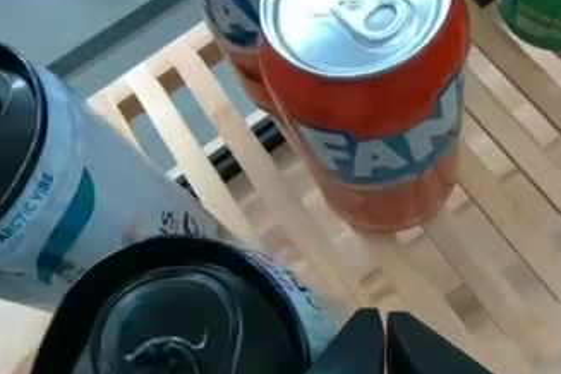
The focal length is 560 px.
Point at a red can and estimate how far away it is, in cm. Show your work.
Pixel: (364, 50)
Edges: (265, 77), (462, 77)
Span in pixels = 462 - 265 = 197 px
Actual span ~ 5.7 cm
Distance from the camera = focal length * actual span / span in pixels = 560 * 5.7 / 197 = 16.2 cm
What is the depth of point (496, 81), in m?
0.28
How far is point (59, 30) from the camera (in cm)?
171.8
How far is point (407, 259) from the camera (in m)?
0.25
